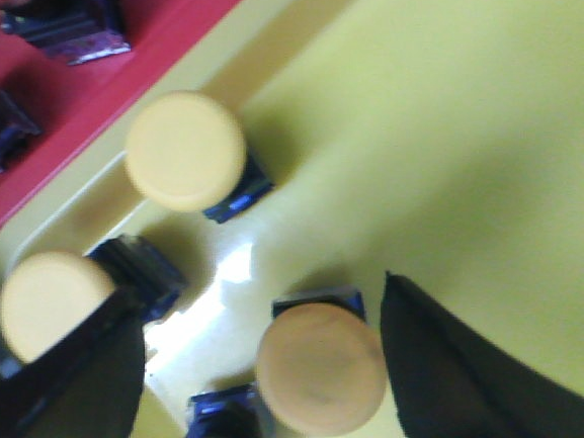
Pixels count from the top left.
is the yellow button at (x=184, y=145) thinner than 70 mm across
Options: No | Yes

Yes

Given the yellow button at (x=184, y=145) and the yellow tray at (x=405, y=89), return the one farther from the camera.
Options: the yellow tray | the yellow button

the yellow tray

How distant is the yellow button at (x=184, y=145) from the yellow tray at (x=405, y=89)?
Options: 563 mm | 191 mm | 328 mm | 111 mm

111 mm

